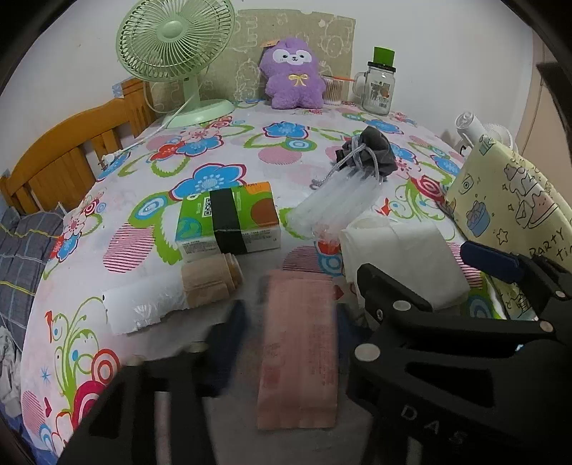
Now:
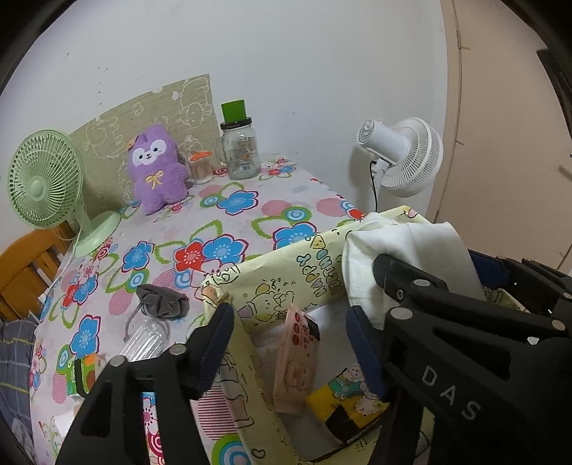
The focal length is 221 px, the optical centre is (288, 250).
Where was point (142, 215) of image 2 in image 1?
[269, 108]
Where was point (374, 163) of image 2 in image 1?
[464, 148]
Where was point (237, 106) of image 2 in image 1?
[388, 54]
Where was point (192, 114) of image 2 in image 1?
[333, 45]
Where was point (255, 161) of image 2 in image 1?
[389, 104]
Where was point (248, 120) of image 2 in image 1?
[393, 69]
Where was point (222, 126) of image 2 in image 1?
[371, 63]
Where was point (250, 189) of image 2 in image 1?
[388, 122]
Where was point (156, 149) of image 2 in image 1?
[302, 56]
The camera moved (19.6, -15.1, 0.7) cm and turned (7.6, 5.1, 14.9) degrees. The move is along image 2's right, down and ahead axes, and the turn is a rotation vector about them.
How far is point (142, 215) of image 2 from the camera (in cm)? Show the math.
In image 1: (269, 108)
Lens distortion: too large to triangulate
Depth by eye ≈ 44.3 cm
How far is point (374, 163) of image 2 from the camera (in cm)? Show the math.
In image 1: (464, 148)
Lens distortion: too large to triangulate
Depth by eye ≈ 62.3 cm
